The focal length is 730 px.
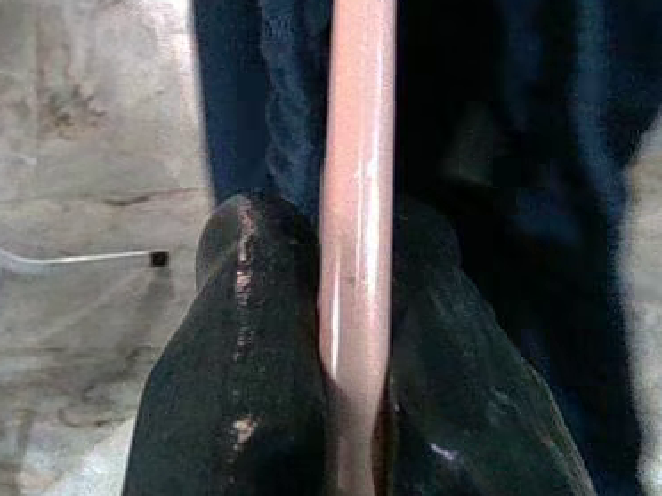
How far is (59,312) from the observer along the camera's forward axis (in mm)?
1024

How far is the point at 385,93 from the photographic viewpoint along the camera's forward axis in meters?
0.073

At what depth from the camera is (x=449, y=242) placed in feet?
0.281

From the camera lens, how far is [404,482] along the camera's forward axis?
6.1 centimetres

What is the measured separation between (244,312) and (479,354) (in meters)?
0.021

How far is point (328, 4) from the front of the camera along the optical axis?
8.5cm

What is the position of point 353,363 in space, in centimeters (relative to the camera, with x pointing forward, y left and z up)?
(6.5, -0.2, -1.0)

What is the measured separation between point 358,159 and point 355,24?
1.6cm

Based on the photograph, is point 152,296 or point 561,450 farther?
point 152,296

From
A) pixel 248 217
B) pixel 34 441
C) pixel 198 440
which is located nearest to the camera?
pixel 198 440

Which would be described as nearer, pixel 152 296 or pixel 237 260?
pixel 237 260

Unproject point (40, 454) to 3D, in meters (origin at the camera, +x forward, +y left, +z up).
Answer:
(0.895, 0.364, -0.258)

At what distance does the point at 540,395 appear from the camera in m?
0.065

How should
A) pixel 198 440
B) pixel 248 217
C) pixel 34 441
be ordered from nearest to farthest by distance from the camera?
pixel 198 440
pixel 248 217
pixel 34 441

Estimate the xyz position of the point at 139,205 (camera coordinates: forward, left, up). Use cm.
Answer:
(114.4, 30.9, 6.8)

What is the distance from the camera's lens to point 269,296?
0.070 m

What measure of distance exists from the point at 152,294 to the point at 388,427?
0.998 metres

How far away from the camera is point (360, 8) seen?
0.244 ft

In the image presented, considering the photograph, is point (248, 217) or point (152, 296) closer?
point (248, 217)

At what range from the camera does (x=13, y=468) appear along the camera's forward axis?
2.912 feet

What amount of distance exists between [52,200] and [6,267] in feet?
0.881

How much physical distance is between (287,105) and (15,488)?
920 millimetres
